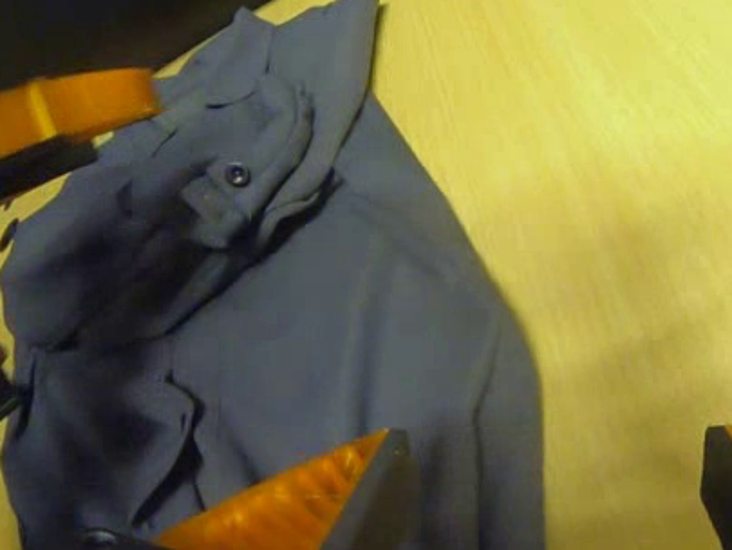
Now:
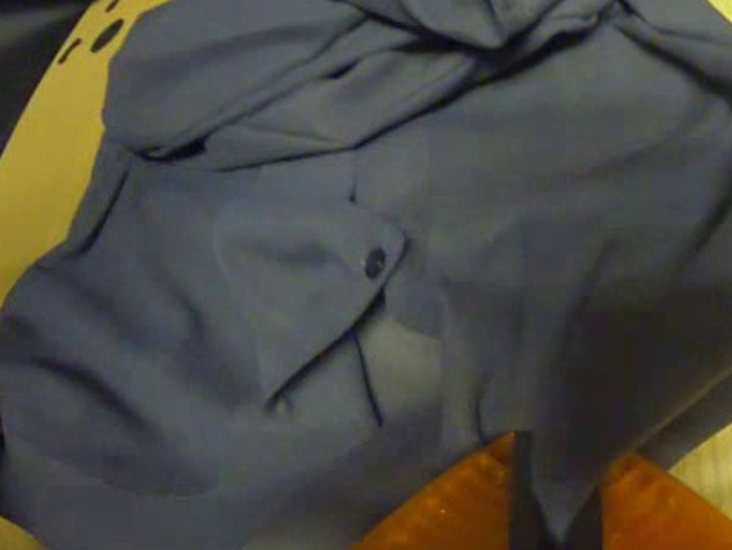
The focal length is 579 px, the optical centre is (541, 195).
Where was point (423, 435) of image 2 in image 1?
out of view
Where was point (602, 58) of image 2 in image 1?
[329, 229]
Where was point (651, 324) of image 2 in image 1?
hidden
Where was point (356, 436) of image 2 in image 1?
out of view
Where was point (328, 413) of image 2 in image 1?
hidden
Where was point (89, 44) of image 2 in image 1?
out of view
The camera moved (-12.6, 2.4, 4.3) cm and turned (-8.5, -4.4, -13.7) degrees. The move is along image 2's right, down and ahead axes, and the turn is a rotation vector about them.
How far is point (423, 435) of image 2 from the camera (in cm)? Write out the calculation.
In image 1: out of view, so can't triangulate
Estimated depth ~ 19.8 cm
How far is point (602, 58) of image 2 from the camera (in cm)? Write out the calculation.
In image 1: (329, 229)
Lens distortion: too large to triangulate
Estimated depth ~ 28.0 cm
